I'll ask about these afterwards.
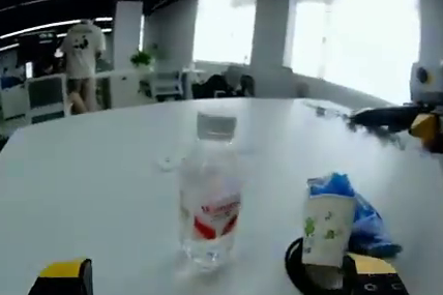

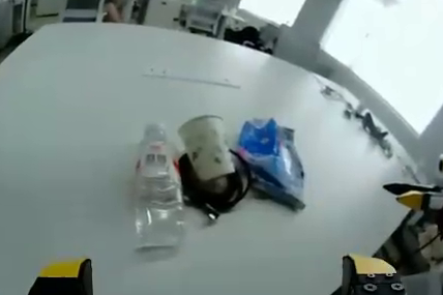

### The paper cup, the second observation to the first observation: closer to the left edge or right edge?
right edge

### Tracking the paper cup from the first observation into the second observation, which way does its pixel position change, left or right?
left

